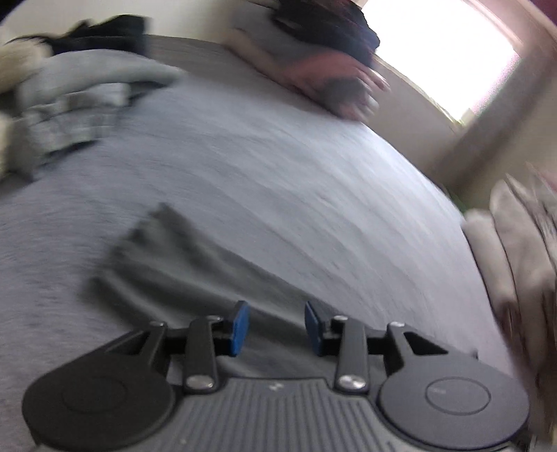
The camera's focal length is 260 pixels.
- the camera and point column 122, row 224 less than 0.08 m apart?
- No.
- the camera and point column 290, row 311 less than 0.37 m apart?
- Yes.
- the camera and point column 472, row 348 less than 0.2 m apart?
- No.
